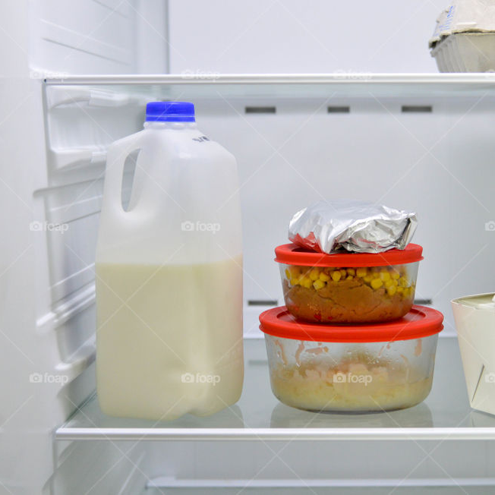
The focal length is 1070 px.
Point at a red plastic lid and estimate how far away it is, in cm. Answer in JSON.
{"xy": [354, 332], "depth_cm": 83.8}
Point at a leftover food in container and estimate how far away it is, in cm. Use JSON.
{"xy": [348, 283], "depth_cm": 84.6}
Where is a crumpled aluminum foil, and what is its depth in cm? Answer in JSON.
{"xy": [351, 227], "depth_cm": 83.2}
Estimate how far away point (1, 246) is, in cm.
76.8
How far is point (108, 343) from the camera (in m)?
0.845
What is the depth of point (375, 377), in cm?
84.5
